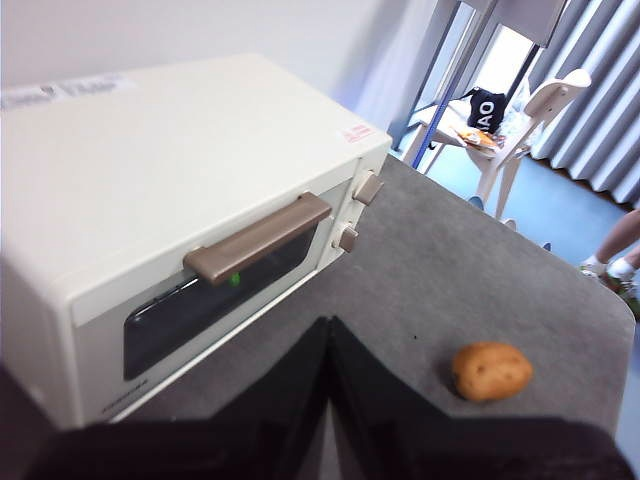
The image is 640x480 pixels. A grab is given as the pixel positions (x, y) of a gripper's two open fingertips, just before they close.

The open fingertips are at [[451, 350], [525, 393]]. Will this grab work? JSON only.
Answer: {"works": true}

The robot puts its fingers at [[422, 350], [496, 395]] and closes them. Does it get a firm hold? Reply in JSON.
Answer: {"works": false, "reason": "finger_hits_object"}

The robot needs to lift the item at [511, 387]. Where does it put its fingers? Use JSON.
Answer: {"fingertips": [[463, 344], [513, 403]]}

